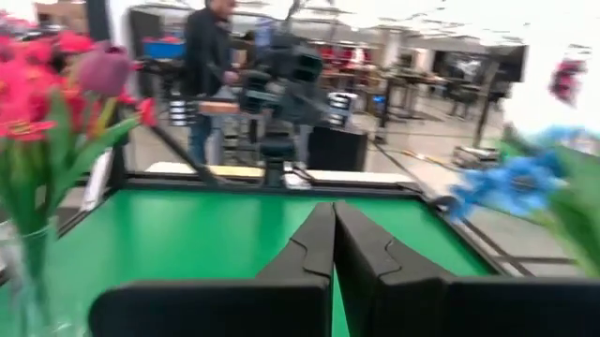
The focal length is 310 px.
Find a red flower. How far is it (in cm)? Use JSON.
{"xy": [146, 109], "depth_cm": 35.6}
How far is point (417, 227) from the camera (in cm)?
64.7
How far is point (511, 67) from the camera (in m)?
3.345
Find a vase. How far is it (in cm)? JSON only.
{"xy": [25, 249], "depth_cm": 28.6}
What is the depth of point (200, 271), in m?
0.472
